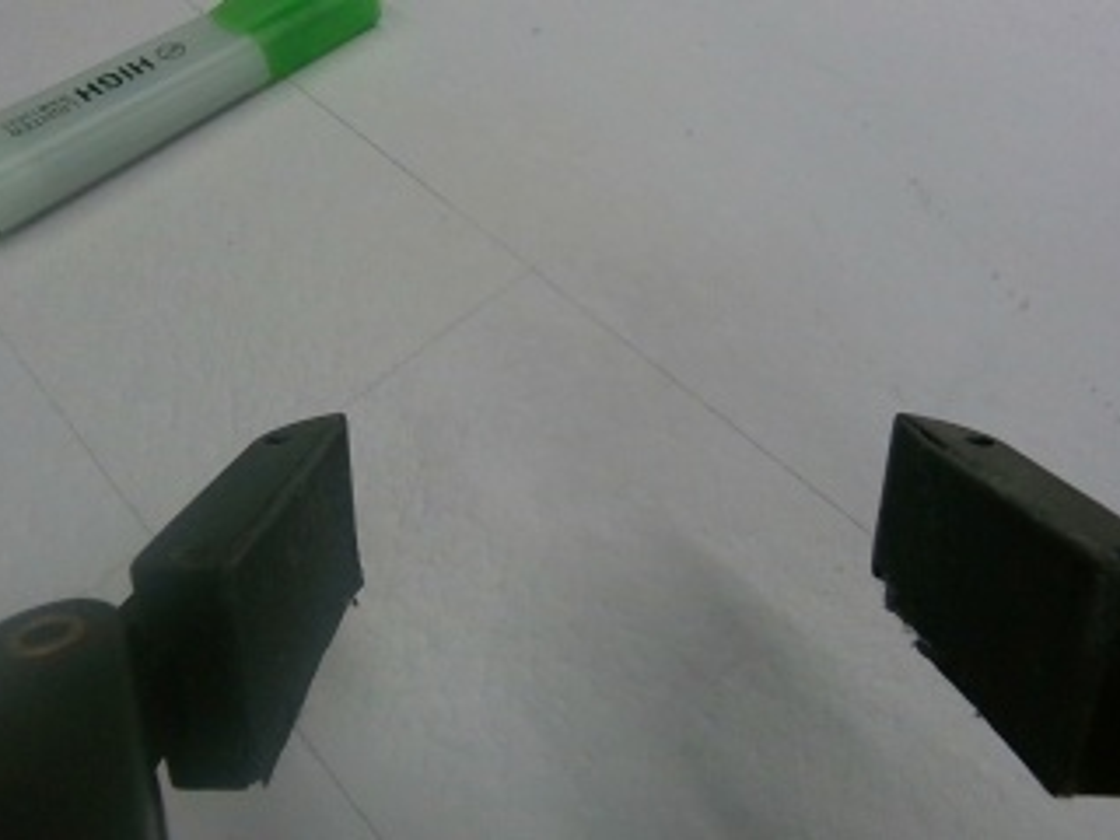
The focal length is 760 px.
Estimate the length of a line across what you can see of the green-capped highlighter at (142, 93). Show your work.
Actual span ≈ 2.3 cm
Edges: (123, 55), (166, 139)
Span in the image = √((166 - 123)² + (139 - 55)²) = 94 px
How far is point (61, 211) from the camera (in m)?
0.18
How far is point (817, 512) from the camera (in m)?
0.14
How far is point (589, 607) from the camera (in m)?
0.13
